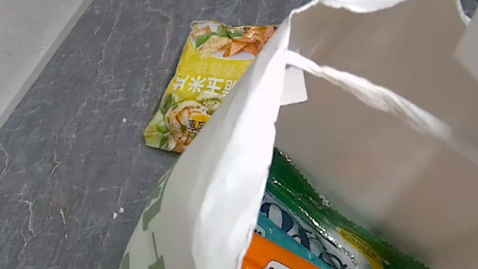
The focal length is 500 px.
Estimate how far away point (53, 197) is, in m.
0.50
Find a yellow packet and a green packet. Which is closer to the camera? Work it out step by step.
Yellow packet: at (221, 50), depth ≈ 47.5 cm
Green packet: at (340, 245), depth ≈ 27.0 cm
Depths: 27.0 < 47.5
Answer: green packet
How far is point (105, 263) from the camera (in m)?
0.43
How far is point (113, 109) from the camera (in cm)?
54.6
